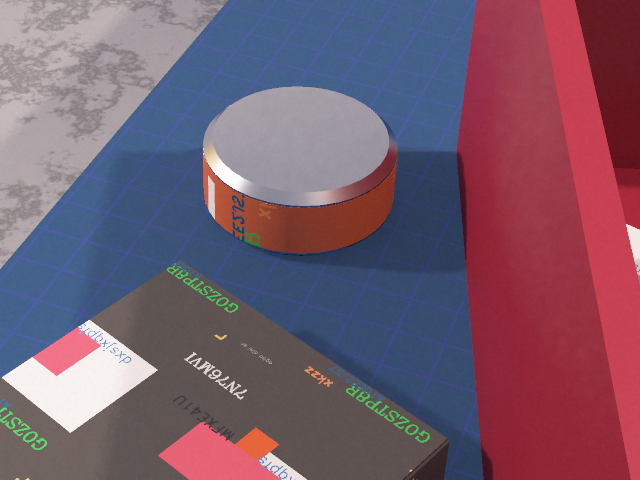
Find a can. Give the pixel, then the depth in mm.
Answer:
[299,170], 555 mm

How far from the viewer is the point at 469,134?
1.890 feet

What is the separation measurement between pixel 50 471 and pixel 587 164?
0.682 feet

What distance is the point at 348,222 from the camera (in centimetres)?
55.7

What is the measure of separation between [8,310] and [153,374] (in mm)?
95

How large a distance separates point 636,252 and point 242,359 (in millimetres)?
162

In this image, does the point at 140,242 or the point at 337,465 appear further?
the point at 140,242

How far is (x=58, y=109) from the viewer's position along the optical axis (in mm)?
1774

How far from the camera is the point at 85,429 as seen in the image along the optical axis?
0.450 meters

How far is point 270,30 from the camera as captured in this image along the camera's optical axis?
2.305ft

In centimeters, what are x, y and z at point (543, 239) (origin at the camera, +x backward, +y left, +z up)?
(-37.8, -6.4, 0.0)

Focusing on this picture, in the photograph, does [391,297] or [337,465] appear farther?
[391,297]

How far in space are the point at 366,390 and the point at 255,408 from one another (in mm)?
40

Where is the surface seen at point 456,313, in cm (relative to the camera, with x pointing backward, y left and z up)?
(-54.4, -5.6, -3.0)

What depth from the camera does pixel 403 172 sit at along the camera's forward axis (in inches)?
24.18

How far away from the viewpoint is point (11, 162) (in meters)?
1.683

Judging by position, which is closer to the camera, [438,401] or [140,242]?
[438,401]

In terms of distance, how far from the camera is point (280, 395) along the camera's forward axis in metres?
0.466
